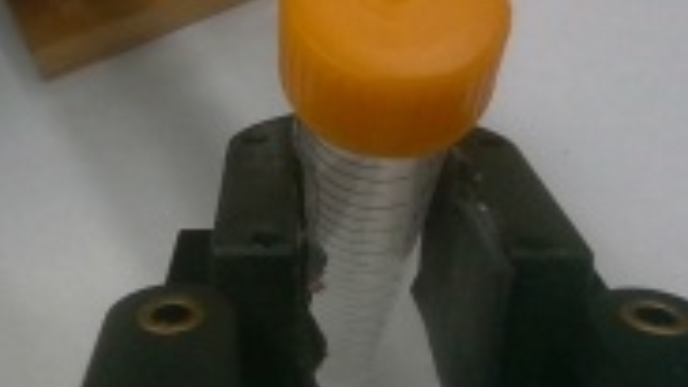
Q: What's the range from the camera to the point at (340, 325), in cm?
A: 12.2 cm
Q: What's the range from the camera to the orange-capped tube seen at (374, 204), in cm?
A: 8.3 cm
Q: What's the range from the camera to the point at (201, 302), in cm?
A: 7.1 cm
Q: What's the range from the camera to the point at (280, 268), in cm?
A: 7.5 cm
Q: What's the range from the camera to the point at (629, 231), in cm?
A: 23.2 cm
Q: What's the range from the camera to the point at (174, 144), in cm?
A: 23.9 cm
Q: Compute the norm of the vector from the orange-capped tube seen at (374, 204) to the point at (174, 144). Answer in cm.
A: 16.5 cm
